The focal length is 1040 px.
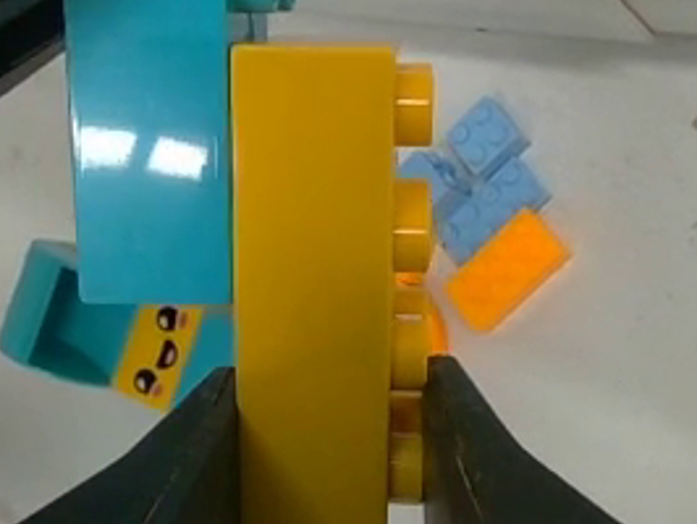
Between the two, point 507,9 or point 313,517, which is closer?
point 313,517

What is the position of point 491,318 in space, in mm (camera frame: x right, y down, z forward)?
(37, 15, 271)

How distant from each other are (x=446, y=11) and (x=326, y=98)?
0.174 metres

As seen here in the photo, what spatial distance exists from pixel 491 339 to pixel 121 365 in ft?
0.340

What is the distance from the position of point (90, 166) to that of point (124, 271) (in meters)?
0.013

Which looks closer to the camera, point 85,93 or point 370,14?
point 85,93

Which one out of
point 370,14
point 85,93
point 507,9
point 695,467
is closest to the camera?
point 85,93

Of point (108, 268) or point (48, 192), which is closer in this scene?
point (108, 268)

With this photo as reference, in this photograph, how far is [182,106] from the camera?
12.0cm

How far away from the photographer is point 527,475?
0.322 ft

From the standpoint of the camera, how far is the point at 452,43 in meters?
0.296

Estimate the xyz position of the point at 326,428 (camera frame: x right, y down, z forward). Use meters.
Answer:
(-0.003, 0.021, 0.129)

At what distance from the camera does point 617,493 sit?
10.02 inches

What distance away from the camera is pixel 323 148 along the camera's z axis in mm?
120

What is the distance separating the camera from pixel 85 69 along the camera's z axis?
0.119m

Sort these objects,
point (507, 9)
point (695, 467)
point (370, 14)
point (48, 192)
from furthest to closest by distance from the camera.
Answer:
point (48, 192) → point (370, 14) → point (507, 9) → point (695, 467)

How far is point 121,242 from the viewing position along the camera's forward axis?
12.5cm

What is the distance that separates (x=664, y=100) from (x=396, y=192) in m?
0.157

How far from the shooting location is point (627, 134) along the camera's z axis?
10.41 inches

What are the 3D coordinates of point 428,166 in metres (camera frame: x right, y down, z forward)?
(0.022, -0.026, 0.278)

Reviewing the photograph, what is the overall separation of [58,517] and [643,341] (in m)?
0.192

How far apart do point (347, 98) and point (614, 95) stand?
0.166 meters

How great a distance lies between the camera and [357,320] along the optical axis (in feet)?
0.410
